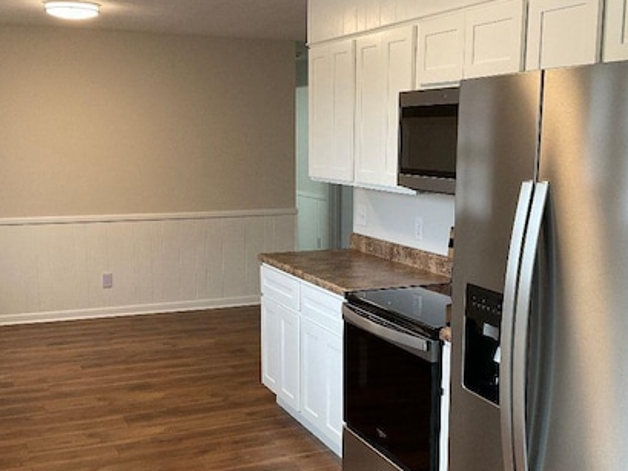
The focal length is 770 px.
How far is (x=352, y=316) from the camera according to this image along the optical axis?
10.8ft

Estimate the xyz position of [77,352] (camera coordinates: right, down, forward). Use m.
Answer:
(-1.77, 0.87, 5.70)

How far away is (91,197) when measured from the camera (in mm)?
6745

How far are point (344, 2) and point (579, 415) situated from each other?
3.07 meters

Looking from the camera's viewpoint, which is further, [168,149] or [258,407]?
[168,149]

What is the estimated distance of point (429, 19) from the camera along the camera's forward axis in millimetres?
3514

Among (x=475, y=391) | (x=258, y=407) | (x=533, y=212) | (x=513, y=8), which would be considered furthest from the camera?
(x=258, y=407)

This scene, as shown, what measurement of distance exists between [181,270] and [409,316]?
450cm

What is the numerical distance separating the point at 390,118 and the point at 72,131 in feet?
12.3

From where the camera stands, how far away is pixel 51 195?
662cm

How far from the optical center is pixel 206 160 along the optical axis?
711 centimetres

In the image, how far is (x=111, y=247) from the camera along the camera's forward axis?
683cm

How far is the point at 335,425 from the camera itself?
12.0 feet

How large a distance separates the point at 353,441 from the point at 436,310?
77 centimetres

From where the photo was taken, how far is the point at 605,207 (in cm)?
172

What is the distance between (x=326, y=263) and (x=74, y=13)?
2588 mm

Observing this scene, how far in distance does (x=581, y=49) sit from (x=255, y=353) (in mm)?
3649

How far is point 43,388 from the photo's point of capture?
4.85 meters

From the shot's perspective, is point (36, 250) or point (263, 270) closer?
point (263, 270)

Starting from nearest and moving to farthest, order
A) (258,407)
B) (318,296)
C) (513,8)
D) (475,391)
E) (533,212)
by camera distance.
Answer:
1. (533,212)
2. (475,391)
3. (513,8)
4. (318,296)
5. (258,407)

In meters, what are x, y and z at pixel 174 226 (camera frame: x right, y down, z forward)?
(-1.28, -0.08, 7.04)

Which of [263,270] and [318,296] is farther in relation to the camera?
[263,270]

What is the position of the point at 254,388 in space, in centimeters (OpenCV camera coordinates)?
(-38, 98, 486)
